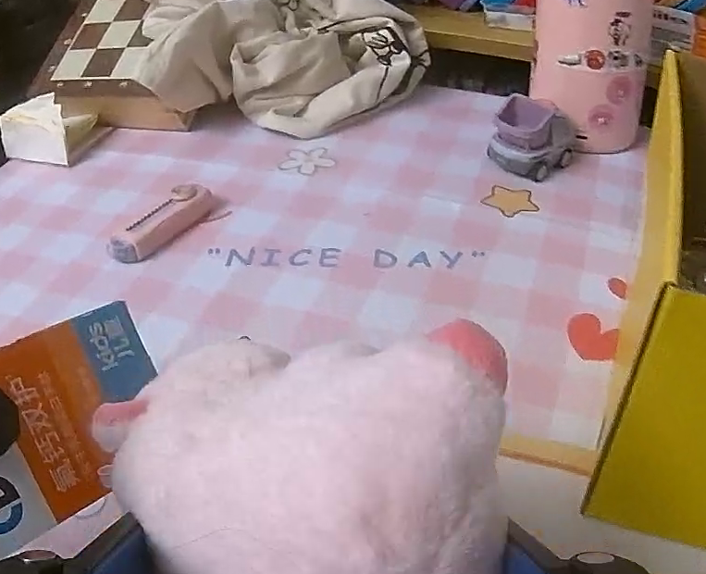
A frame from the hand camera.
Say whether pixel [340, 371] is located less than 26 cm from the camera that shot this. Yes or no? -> yes
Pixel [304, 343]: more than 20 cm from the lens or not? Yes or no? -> yes
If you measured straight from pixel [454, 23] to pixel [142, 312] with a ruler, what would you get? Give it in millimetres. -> 383 mm
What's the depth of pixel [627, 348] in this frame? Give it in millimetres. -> 247 mm
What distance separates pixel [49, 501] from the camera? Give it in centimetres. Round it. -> 17 cm
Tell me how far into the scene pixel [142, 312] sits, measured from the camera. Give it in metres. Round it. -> 0.36 m
